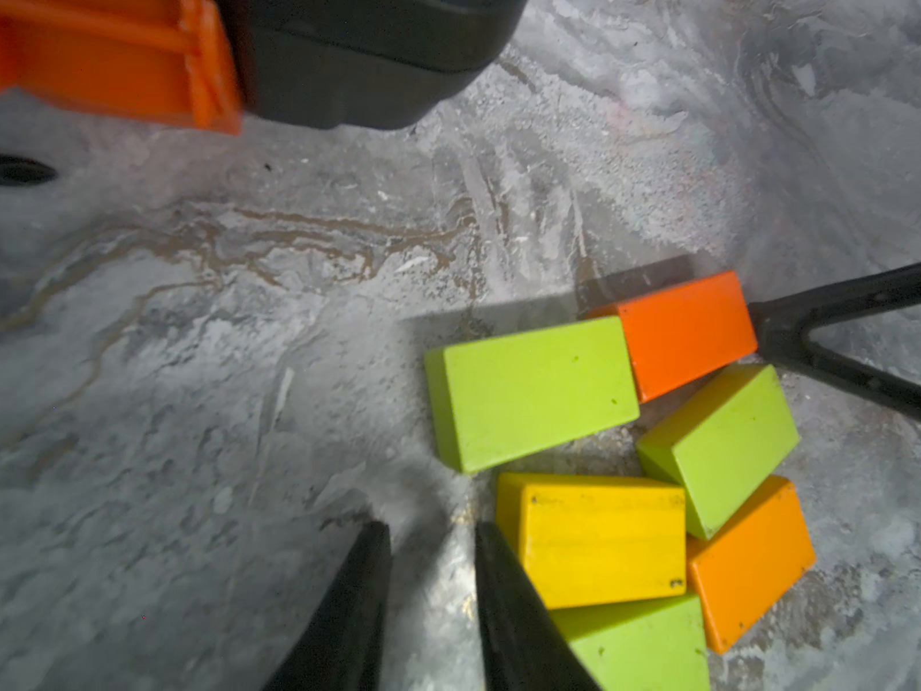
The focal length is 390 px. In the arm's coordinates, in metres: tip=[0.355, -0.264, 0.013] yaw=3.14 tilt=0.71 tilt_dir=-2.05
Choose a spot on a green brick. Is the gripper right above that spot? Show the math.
Green brick: at (718, 442)
Going straight down, the gripper lands at: (425, 538)
Gap right in the image ~ 0.092 m
Gap up in the image ~ 0.020 m
Image right, in the arm's axes = (cos(yaw), sin(yaw)) = (cos(3.14), sin(3.14)) = (-1.000, 0.002)
Image up, in the arm's axes = (-sin(yaw), cos(yaw)) = (-0.002, -1.000)
Move = gap right * image right + gap up * image up = 0.092 * (-1.000, 0.002) + 0.020 * (-0.002, -1.000) = (-0.092, -0.020) m
New position = tip + move = (0.355, -0.264) + (-0.092, -0.020) = (0.263, -0.284) m
Distance to move = sqrt((-0.092)**2 + (-0.020)**2) = 0.094 m
Lined up (within 0.02 m)? 0.094 >= 0.02, so no
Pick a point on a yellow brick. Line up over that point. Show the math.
Yellow brick: at (602, 541)
Going straight down, the gripper lands at: (425, 538)
Gap right in the image ~ 0.043 m
Gap up in the image ~ -0.001 m
Image right, in the arm's axes = (cos(yaw), sin(yaw)) = (cos(3.14), sin(3.14)) = (-1.000, 0.002)
Image up, in the arm's axes = (-sin(yaw), cos(yaw)) = (-0.002, -1.000)
Move = gap right * image right + gap up * image up = 0.043 * (-1.000, 0.002) + (-0.001) * (-0.002, -1.000) = (-0.043, 0.001) m
New position = tip + move = (0.355, -0.264) + (-0.043, 0.001) = (0.312, -0.263) m
Distance to move = sqrt((-0.043)**2 + 0.001**2) = 0.043 m
Lined up to begin with (within 0.02 m)? 0.043 >= 0.02, so no
